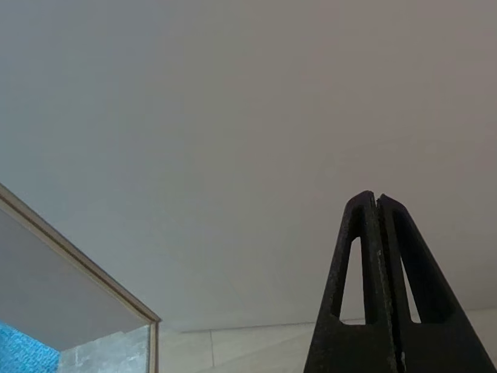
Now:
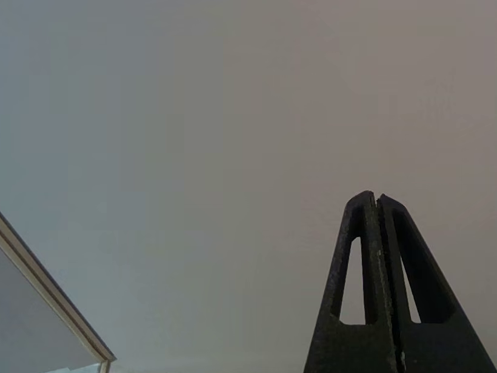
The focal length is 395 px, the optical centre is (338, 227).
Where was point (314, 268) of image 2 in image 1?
[335, 222]
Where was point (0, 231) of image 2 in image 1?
[28, 219]
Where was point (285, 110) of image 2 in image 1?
[282, 65]
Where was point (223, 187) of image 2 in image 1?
[232, 154]
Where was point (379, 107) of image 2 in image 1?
[383, 48]
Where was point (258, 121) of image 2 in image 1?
[255, 81]
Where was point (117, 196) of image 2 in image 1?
[128, 175]
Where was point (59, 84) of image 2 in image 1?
[42, 69]
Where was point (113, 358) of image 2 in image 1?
[159, 319]
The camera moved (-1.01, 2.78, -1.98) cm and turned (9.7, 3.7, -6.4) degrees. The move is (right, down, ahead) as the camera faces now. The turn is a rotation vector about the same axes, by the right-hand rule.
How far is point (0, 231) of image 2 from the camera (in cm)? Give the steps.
Match in image 1: (28, 219)
Lens distortion: small
Corrected for the turn = (28, 219) rotated by (-9.7, -3.7, 6.4) degrees = (-17, 249)
Parallax in y = 249 − 231 = 18 px
Pixels from centre = 249 − 227 = 22 px
Depth = (focal length × move down − pixels from centre × move ahead) ÷ parallax = (395 × 2.78 − 22 × (-1.98)) ÷ 18 = (1098.1 − (-43.56)) ÷ 18 = 1141.66 ÷ 18 = 63.4 cm
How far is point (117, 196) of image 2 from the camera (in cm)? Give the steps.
Match in image 1: (128, 175)
Lens distortion: small
Corrected for the turn = (128, 175) rotated by (-9.7, -3.7, 6.4) degrees = (101, 216)
Parallax in y = 216 − 196 = 20 px
Pixels from centre = 216 − 227 = -11 px
Depth = (focal length × move down − pixels from centre × move ahead) ÷ parallax = (395 × 2.78 − (-11) × (-1.98)) ÷ 20 = (1098.1 − 21.78) ÷ 20 = 1076.32 ÷ 20 = 53.8 cm
